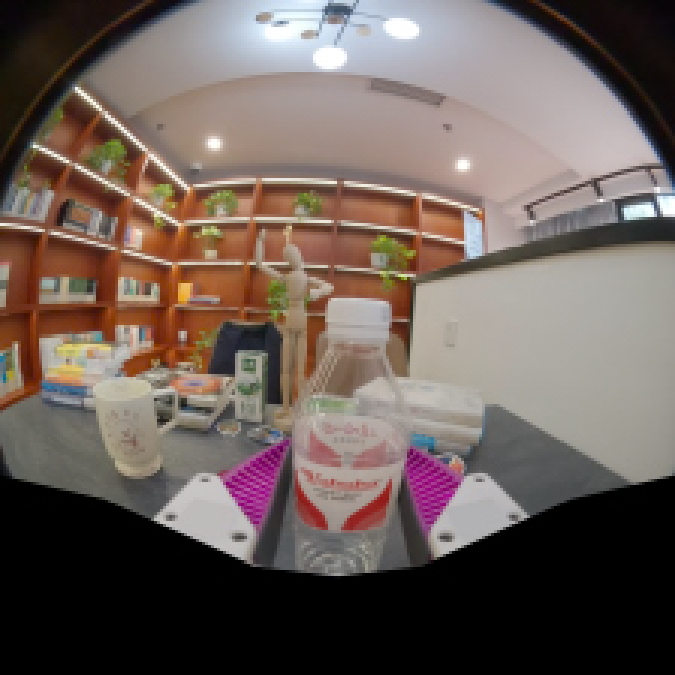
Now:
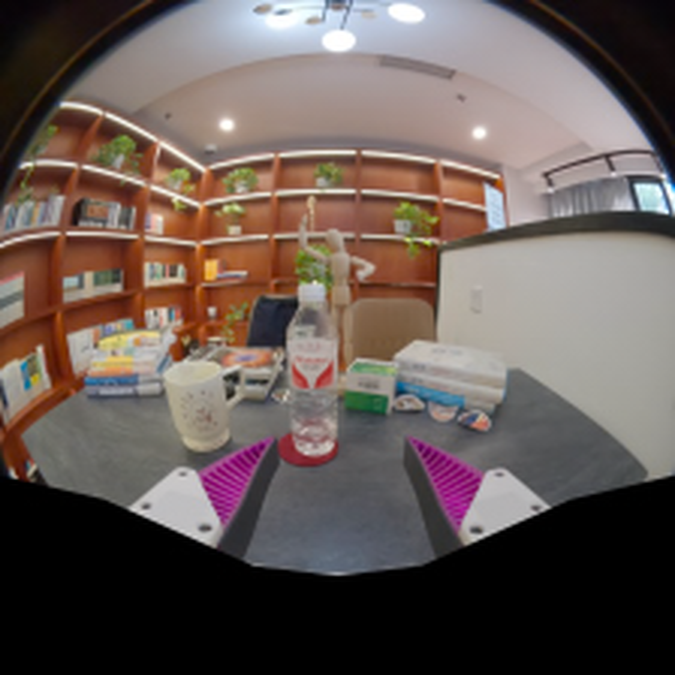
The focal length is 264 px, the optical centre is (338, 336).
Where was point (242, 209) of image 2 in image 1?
[220, 233]
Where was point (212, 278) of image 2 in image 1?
[184, 301]
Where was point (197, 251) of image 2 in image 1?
[172, 272]
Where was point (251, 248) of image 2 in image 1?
[225, 274]
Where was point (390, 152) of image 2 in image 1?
[371, 183]
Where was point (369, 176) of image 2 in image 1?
[348, 207]
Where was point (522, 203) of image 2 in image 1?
[502, 237]
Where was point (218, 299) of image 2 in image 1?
[189, 324]
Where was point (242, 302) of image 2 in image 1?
[212, 329]
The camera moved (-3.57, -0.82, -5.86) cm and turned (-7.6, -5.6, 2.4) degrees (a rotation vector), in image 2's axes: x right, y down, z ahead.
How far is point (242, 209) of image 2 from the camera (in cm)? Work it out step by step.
Same point in image 1: (220, 233)
Lens distortion: too large to triangulate
Depth ≈ 221.3 cm
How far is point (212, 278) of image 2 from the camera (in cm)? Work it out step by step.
Same point in image 1: (184, 301)
Lens distortion: too large to triangulate
Depth ≈ 234.1 cm
